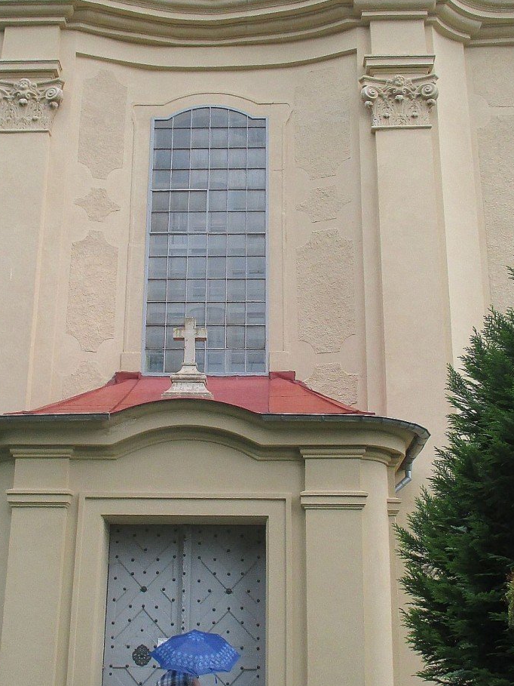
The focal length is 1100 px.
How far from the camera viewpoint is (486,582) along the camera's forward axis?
617 cm

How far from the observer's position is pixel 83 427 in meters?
10.3

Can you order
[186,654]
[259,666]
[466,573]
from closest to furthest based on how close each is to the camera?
1. [466,573]
2. [186,654]
3. [259,666]

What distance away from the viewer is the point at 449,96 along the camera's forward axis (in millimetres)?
14465

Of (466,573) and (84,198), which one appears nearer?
(466,573)

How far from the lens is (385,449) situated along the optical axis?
1046 centimetres

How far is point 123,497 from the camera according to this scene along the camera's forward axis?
10.3m

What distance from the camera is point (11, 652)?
31.7ft

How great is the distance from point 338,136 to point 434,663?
878cm

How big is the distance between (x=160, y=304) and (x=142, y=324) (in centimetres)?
37

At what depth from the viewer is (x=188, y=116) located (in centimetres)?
1465

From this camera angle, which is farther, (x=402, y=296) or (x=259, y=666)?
(x=402, y=296)

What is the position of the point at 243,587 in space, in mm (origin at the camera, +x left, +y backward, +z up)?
(127, -10565, -2331)

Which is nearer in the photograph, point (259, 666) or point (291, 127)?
point (259, 666)

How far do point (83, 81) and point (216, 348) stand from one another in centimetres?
411

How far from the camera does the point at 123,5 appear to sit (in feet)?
47.7

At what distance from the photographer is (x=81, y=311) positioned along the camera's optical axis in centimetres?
1344

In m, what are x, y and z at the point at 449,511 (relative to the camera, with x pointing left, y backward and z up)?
(-1.15, -6.66, -1.01)

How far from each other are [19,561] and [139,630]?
1333mm

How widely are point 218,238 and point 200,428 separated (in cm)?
421

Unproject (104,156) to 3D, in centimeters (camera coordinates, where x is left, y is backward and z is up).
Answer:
(198, -1422, 241)

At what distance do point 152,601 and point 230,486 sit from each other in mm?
1343

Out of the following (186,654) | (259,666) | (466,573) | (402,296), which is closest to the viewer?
(466,573)
